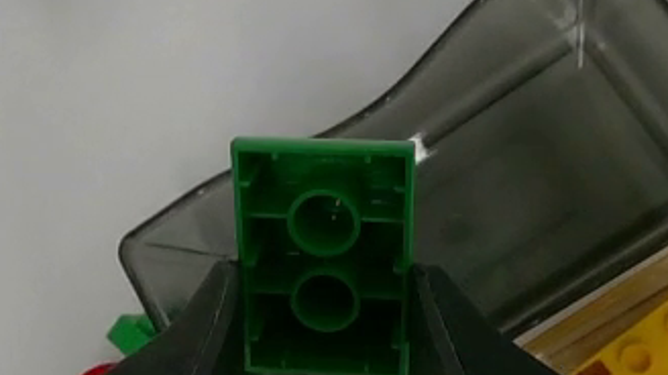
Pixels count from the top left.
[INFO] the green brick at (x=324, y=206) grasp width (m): 0.030
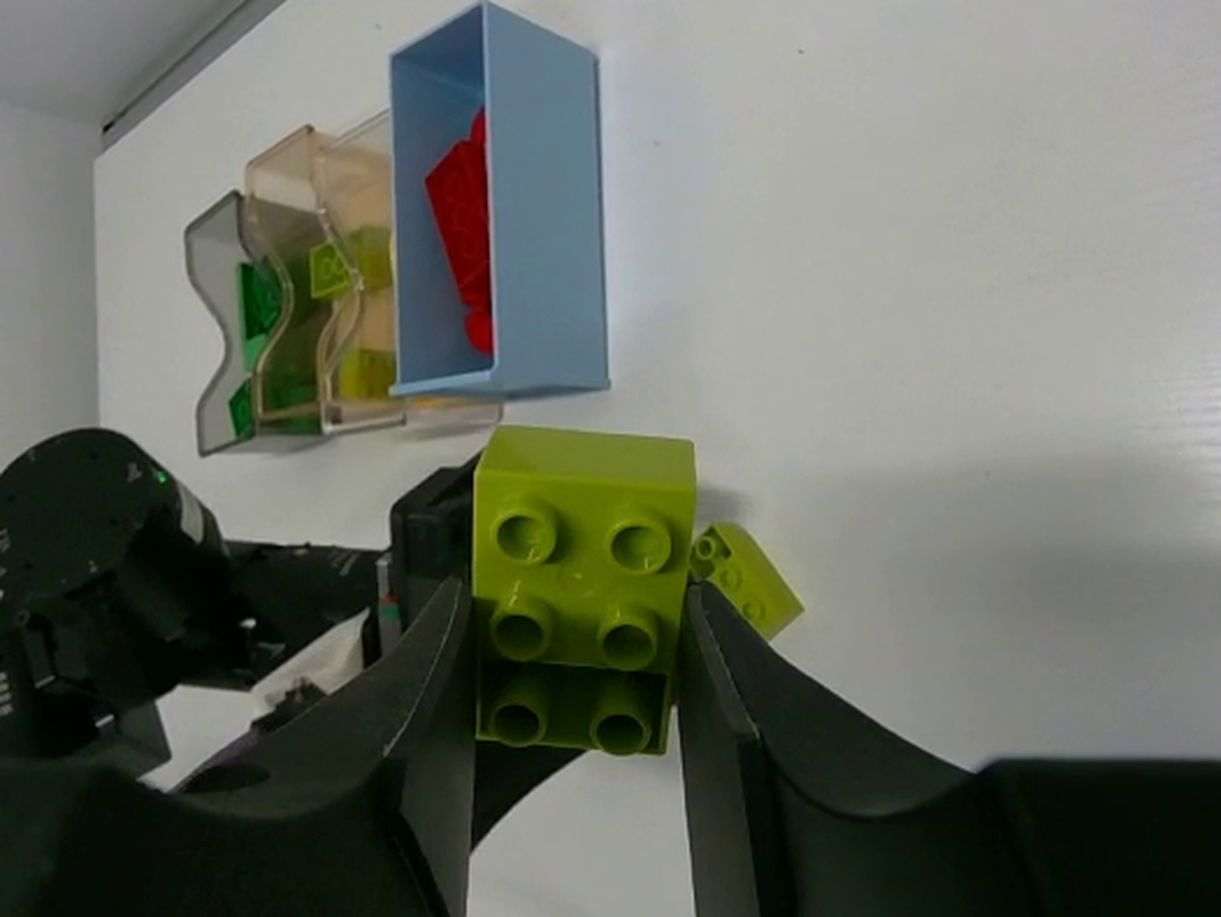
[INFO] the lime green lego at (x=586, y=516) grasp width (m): 0.030
